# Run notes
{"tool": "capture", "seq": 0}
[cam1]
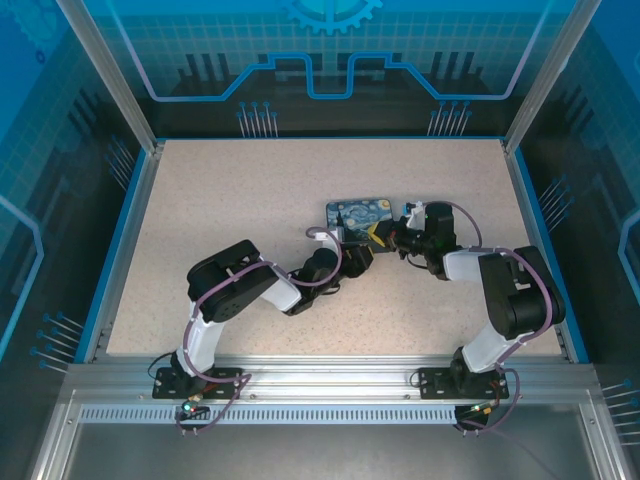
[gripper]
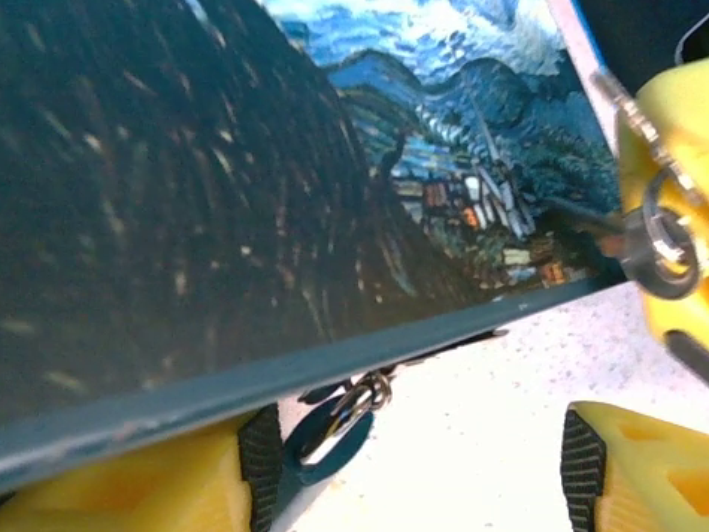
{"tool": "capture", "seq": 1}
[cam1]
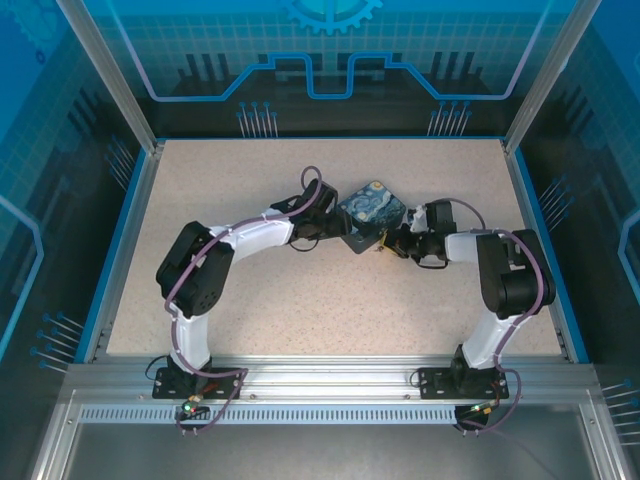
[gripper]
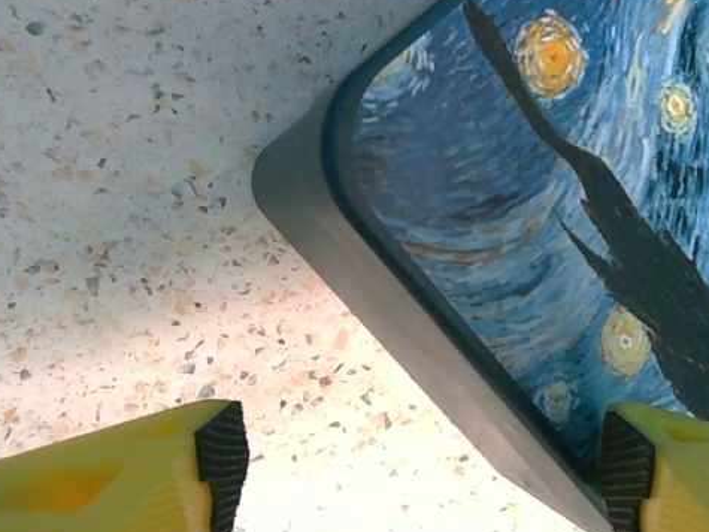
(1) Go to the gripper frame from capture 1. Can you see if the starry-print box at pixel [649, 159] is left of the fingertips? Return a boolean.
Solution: False
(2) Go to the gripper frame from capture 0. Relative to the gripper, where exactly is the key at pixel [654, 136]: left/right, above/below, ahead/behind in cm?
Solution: right 3.1 / up 4.7 / forward 0.7
